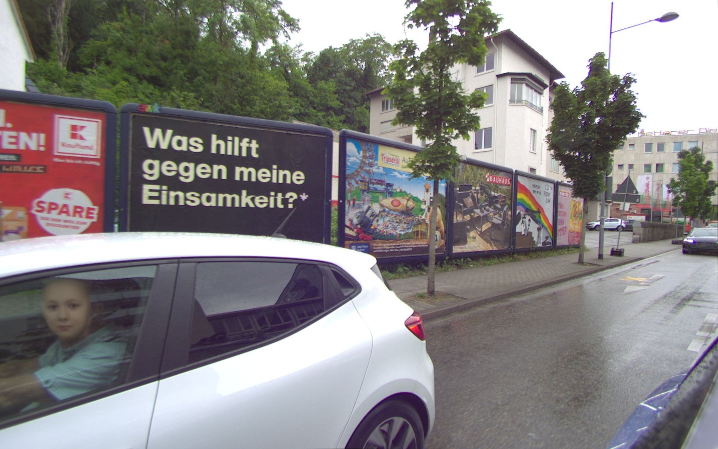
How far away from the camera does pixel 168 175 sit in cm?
663

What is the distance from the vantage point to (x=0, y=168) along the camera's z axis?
582 centimetres

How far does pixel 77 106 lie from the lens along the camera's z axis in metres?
6.13

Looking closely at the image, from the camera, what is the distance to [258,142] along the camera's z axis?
7.27 meters

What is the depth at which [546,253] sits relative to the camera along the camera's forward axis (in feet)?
48.9

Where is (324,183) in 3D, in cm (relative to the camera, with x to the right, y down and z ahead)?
(-63, -74, 773)

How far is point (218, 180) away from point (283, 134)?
60.4 inches

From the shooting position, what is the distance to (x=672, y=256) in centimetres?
1767

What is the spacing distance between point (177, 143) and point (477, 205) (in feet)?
27.5

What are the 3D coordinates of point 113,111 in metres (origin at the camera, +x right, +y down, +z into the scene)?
(-4.10, -1.78, 6.32)

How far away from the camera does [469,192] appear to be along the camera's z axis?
36.0 feet

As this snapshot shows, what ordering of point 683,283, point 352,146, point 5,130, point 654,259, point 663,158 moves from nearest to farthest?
point 5,130, point 352,146, point 683,283, point 654,259, point 663,158

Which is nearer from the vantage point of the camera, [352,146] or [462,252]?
[352,146]

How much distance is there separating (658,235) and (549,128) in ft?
88.2

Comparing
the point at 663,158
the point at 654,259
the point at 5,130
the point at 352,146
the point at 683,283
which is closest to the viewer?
the point at 5,130

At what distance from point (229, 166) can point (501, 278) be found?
674 cm

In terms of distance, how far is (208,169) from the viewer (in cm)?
695

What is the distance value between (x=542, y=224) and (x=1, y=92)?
15.8m

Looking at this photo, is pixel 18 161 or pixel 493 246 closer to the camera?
pixel 18 161

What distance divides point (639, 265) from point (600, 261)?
1.32 metres

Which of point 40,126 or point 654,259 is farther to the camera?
point 654,259

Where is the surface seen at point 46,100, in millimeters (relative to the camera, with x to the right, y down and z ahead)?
(-4942, -1847, 5958)

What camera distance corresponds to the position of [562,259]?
1363 centimetres
